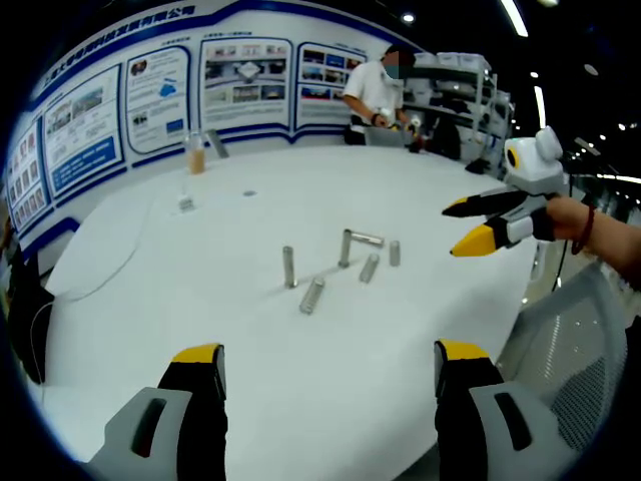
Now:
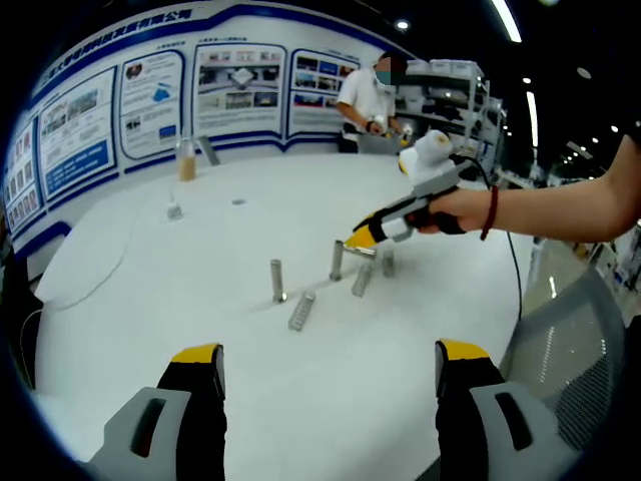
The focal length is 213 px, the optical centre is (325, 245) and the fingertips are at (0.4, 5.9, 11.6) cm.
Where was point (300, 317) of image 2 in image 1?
[310, 302]
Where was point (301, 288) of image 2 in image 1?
[311, 274]
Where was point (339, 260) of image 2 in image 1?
[347, 248]
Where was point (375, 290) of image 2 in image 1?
[381, 277]
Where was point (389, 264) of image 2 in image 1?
[395, 252]
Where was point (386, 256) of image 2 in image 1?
[392, 245]
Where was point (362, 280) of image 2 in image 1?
[369, 267]
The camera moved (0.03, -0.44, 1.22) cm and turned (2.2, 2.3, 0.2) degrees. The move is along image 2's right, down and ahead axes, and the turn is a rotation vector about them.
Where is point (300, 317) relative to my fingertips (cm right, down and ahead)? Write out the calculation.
Match in image 1: (310, 302)
Lens distortion: small
Without the rotation = (310, 302) rotated by (-2.2, -2.3, -0.2) degrees = (301, 311)
Disparity in y = 311 − 317 = -6 px, too small to triangulate
Depth by eye ≈ 23.0 cm
Right of the camera ≈ -2.8 cm
Down from the camera ≈ 8.2 cm
From the fingertips = (right, down, depth) − fingertips = (-2.8, 8.2, 23.0) − (0.4, 5.9, 11.6) = (-3.2, 2.3, 11.4) cm
Would closing now pinch that exact spot? no
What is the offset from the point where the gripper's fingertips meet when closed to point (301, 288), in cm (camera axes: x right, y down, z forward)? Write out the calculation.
Match in image 1: (311, 274)
Lens distortion: small
Without the rotation = (311, 274) rotated by (-2.2, -2.3, -0.2) degrees = (302, 283)
Disparity in y = 283 − 288 = -5 px, too small to triangulate
Depth by eye ≈ 27.5 cm
Right of the camera = (x − centre x) × depth ÷ focal length = (301 − 325) × 27.5 ÷ 213 = -3.1 cm
Down from the camera = (y − centre y) × depth ÷ focal length = (288 − 245) × 27.5 ÷ 213 = 5.6 cm
From the fingertips = (right, down, depth) − fingertips = (-3.1, 5.6, 27.5) − (0.4, 5.9, 11.6) = (-3.5, -0.3, 15.9) cm
Would closing now pinch that exact spot? no
